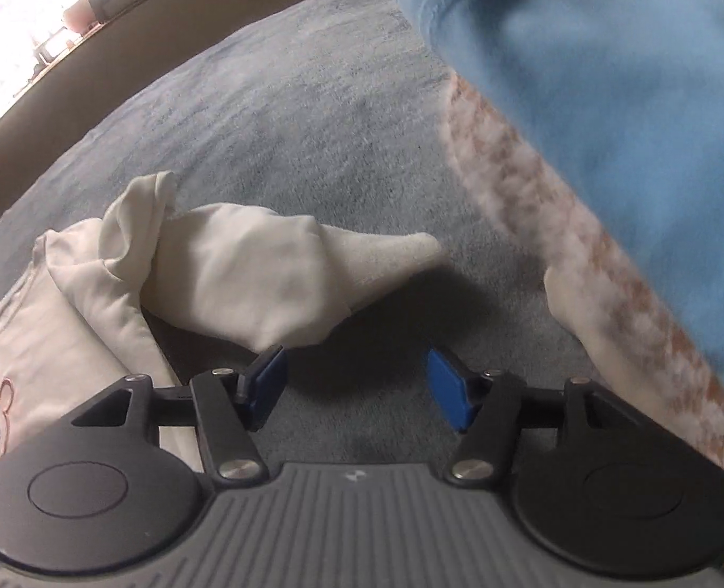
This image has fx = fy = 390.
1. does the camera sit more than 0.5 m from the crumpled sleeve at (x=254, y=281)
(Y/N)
N
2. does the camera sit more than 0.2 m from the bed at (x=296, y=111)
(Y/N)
Y
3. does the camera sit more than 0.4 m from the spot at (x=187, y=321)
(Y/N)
N
